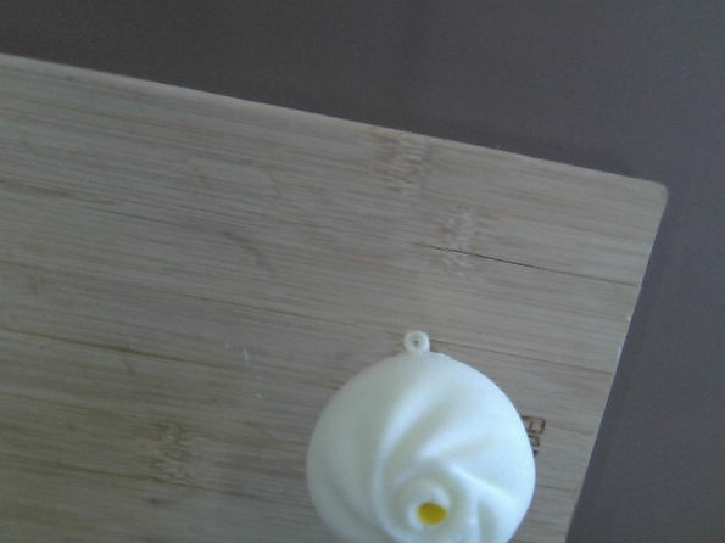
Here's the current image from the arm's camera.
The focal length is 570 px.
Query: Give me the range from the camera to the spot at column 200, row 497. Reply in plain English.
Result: Measured from the camera, the spot at column 200, row 497 is 20.0 cm away.
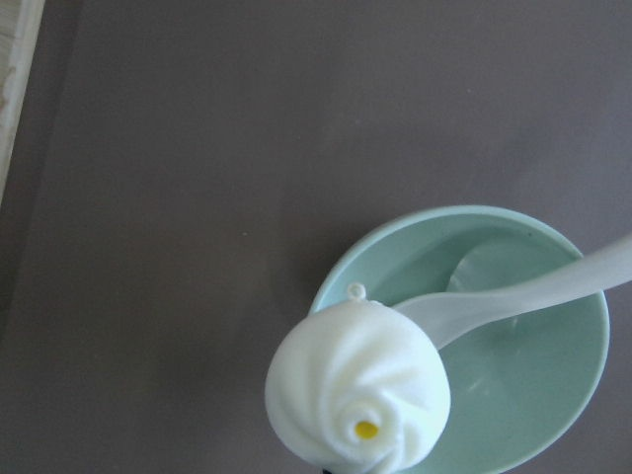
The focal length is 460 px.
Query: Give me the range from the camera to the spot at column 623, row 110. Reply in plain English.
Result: Measured from the camera, the spot at column 623, row 110 is 22.5 cm away.
